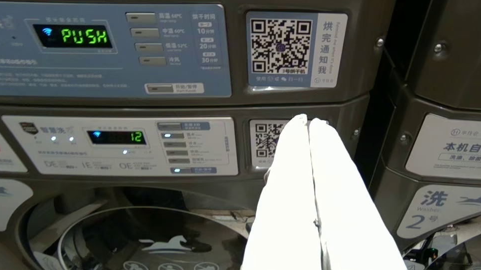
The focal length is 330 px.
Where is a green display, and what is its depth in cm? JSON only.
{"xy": [85, 36], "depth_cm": 31.7}
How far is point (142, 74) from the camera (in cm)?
34.4
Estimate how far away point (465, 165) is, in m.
0.453
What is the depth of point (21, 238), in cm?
62.3
